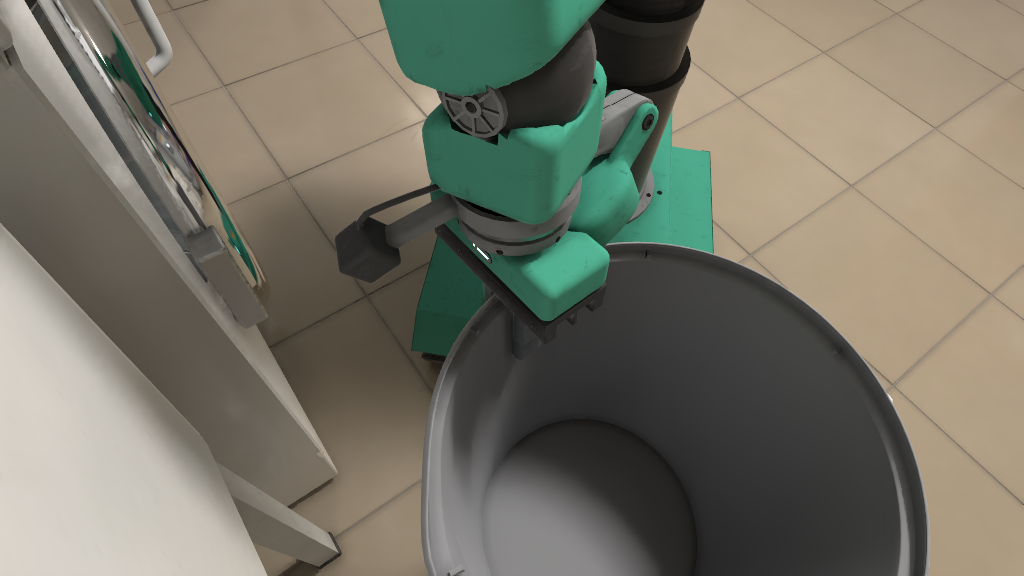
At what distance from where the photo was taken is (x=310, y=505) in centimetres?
84.0

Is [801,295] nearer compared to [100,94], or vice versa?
[100,94]

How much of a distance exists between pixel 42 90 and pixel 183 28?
1.38 m

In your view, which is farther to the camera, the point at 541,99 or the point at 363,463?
the point at 363,463

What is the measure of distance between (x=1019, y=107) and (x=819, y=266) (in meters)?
0.83

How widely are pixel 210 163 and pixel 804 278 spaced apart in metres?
1.21

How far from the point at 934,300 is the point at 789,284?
0.28 m

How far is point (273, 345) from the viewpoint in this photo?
0.97m

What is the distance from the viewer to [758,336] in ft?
1.35

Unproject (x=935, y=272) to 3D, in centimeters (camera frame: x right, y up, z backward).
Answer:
(84.1, 3.1, -113.6)

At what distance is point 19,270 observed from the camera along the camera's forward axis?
195 mm

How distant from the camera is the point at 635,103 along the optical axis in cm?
31.5

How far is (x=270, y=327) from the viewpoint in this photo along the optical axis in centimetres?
98.7

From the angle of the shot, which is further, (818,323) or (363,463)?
(363,463)

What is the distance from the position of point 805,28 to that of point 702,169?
81.0 cm

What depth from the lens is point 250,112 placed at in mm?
1256

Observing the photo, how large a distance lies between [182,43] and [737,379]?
1.48 meters

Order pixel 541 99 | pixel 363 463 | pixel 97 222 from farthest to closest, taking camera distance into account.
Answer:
pixel 363 463 → pixel 97 222 → pixel 541 99

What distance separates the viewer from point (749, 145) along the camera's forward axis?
129.6cm

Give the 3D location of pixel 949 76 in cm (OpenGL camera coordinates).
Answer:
(112.8, 54.5, -147.4)

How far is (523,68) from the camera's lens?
0.657 ft

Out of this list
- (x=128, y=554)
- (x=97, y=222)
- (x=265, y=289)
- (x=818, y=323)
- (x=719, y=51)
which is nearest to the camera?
(x=128, y=554)

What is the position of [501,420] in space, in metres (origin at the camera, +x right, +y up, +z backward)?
(-0.009, -0.115, -0.494)
